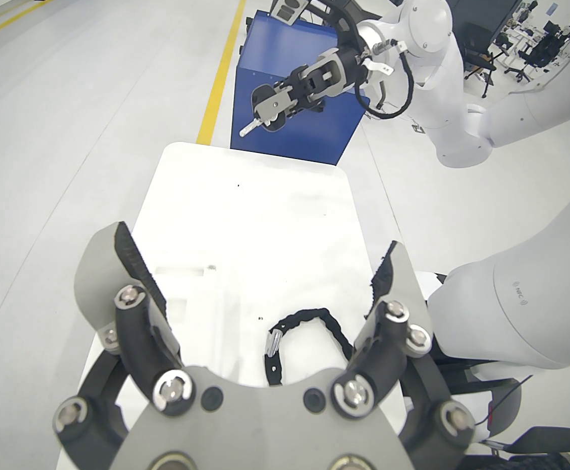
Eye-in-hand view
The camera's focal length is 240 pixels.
viewer distance to the spot at pixel (x=497, y=158) (inches): 102.9
viewer distance to the spot at pixel (x=145, y=244) (inches): 19.1
viewer distance to the spot at pixel (x=14, y=174) (inches): 44.0
viewer distance to the spot at pixel (x=397, y=426) (inches): 17.6
viewer distance to the spot at pixel (x=29, y=366) (inches): 29.1
viewer distance to the spot at pixel (x=359, y=7) (inches): 76.7
estimated 3D distance, the spot at pixel (x=359, y=7) to the spot at pixel (x=29, y=366) (inches): 122.8
line length the spot at pixel (x=145, y=244) to the spot at pixel (x=14, y=174) (inches): 55.2
